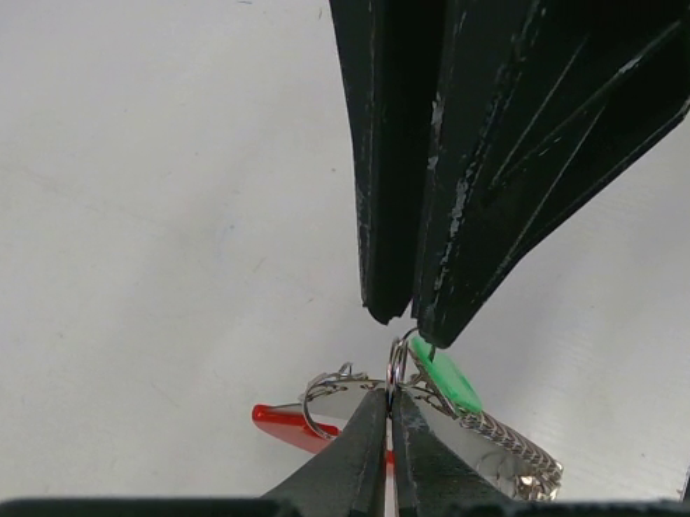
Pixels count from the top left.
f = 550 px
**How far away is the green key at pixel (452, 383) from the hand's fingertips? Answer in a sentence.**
Measured from the fingertips, the green key at pixel (452, 383) is 0.034 m away.

